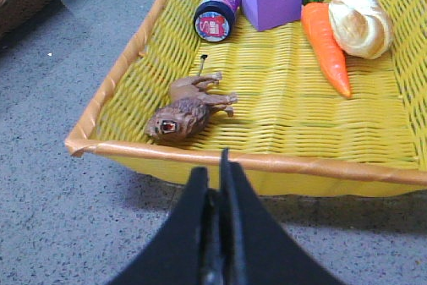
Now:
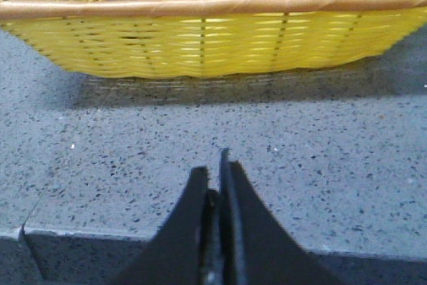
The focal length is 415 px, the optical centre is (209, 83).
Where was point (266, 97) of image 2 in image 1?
[314, 220]
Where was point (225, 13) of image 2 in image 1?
[288, 170]
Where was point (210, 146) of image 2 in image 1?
hidden
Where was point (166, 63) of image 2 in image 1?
hidden
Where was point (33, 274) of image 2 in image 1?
out of view
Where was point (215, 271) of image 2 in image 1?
on the gripper
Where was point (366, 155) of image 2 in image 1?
out of view
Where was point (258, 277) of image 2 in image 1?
on the gripper
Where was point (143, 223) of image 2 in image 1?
out of view
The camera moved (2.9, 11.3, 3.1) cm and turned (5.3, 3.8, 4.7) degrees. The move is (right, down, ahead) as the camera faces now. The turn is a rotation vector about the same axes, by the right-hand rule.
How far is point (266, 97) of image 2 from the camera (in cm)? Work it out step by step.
Same point in image 1: (314, 220)
Lens distortion: small
Corrected for the turn = (314, 220) rotated by (-5.3, -3.8, -4.7) degrees = (301, 253)
Shift in y = 253 - 97 = 156 px
Pixels from centre = 253 - 83 = 170 px
Depth = (focal length * move down - pixels from centre * move ahead) / shift = (415 * 11.3 - 170 * 3.1) / 156 = (4689.5 - 527) / 156 = 4162.5 / 156 = 26.7 cm
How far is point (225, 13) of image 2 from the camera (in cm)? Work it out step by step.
Same point in image 1: (288, 170)
Lens distortion: small
Corrected for the turn = (288, 170) rotated by (-5.3, -3.8, -4.7) degrees = (270, 204)
Shift in y = 204 - 13 = 191 px
Pixels from centre = 204 - 83 = 121 px
Depth = (focal length * move down - pixels from centre * move ahead) / shift = (415 * 11.3 - 121 * 3.1) / 191 = (4689.5 - 375.1) / 191 = 4314.4 / 191 = 22.6 cm
